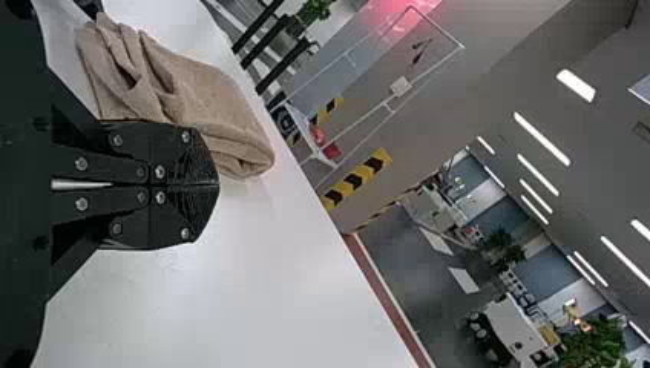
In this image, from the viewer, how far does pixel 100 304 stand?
0.690 feet

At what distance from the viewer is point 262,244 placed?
1.263 feet

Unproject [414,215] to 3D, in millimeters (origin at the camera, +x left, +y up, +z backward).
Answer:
(-1706, -663, -6711)

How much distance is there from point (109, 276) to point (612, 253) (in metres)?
9.422

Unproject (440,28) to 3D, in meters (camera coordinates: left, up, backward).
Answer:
(-0.718, 1.001, -2.147)

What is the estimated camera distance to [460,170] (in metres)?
9.592

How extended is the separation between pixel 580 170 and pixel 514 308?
2675 mm

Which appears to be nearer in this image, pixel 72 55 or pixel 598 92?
pixel 72 55

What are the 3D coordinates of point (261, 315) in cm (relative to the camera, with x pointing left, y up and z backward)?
(6.3, -12.3, -30.7)

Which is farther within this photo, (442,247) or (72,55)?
(442,247)

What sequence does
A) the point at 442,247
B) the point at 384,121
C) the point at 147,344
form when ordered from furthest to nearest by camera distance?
the point at 442,247 > the point at 384,121 > the point at 147,344

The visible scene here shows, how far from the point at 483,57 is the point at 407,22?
2.155ft

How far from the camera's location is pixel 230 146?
423 mm

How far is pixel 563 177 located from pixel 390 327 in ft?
23.839

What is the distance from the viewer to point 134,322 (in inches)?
8.58

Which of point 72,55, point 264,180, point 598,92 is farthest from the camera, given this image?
point 598,92

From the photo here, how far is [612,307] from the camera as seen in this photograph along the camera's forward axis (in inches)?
364.75

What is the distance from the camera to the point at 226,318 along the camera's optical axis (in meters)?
0.275

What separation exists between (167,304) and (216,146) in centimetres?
21.2

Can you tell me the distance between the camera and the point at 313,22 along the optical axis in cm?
995.9

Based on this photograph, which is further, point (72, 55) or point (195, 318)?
point (72, 55)

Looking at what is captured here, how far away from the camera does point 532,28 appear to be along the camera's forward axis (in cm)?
198.8

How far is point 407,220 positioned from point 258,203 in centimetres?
596.7
